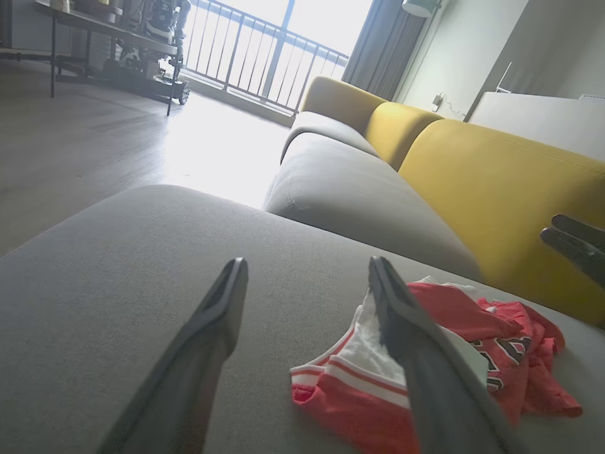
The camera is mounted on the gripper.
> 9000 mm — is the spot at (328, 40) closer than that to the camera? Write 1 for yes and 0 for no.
1
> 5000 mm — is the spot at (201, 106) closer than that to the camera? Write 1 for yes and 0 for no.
1
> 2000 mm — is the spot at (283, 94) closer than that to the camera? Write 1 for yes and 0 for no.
0
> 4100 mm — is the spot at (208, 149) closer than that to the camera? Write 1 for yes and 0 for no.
1
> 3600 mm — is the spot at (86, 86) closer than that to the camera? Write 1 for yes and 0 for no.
1
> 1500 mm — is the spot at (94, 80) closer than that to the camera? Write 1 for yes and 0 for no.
0
